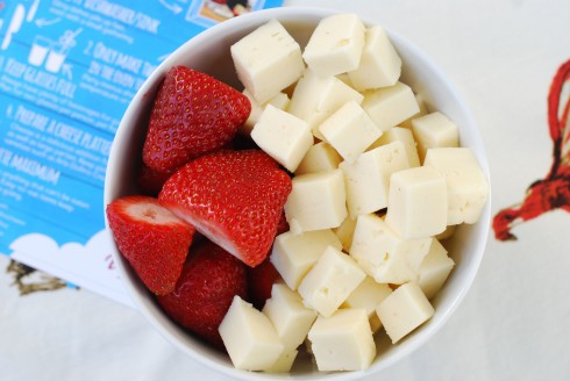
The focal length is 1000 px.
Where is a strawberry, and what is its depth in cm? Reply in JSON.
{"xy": [232, 200], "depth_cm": 29.5}
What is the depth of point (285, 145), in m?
0.301
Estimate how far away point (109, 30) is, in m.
0.390
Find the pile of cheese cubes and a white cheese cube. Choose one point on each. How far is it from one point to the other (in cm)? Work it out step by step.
Pile of cheese cubes: at (349, 195), depth: about 31.0 cm
White cheese cube: at (268, 60), depth: about 30.7 cm
Offset across the image: about 4.9 cm
Depth offset = 31.0 - 30.7 = 0.3 cm
Distance = sqrt(offset across the image^2 + depth offset^2) = sqrt(4.9^2 + 0.3^2) = 4.9 cm
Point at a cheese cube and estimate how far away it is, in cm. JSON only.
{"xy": [386, 251], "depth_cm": 30.0}
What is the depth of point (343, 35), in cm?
30.1
